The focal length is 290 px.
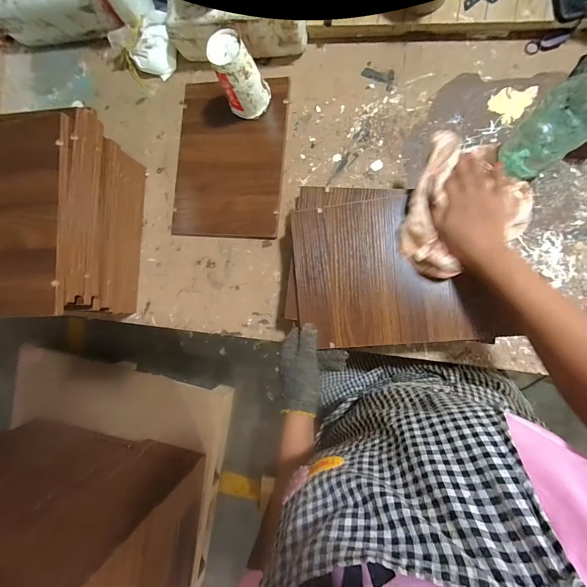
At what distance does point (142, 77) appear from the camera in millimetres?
663

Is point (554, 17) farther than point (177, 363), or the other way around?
point (177, 363)

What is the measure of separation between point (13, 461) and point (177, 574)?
85.6 cm

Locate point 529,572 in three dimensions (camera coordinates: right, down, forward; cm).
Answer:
(12.5, 14.7, 15.5)

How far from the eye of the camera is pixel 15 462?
3.811ft

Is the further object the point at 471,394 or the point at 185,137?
the point at 185,137

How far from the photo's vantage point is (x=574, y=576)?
5.72 inches

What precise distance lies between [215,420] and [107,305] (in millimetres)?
1040

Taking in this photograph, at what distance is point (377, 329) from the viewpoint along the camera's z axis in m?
0.46

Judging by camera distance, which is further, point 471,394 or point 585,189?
point 585,189

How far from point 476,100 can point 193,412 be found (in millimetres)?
1525

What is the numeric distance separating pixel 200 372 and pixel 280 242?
1.18 meters

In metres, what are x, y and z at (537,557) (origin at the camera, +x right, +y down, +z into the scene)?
(0.131, 0.142, 0.159)

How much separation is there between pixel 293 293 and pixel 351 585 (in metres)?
0.36

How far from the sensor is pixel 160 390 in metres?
1.50

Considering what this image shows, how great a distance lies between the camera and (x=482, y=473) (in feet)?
0.69

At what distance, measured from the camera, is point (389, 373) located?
61.0 cm

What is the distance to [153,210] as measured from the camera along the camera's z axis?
641mm

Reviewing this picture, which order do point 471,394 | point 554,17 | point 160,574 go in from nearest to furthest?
point 471,394
point 554,17
point 160,574

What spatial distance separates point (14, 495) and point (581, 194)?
1900 millimetres

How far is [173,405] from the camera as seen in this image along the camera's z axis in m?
1.48

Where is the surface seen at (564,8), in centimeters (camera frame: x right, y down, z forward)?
(44.5, -46.7, 48.3)

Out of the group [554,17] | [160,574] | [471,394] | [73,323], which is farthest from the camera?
[73,323]
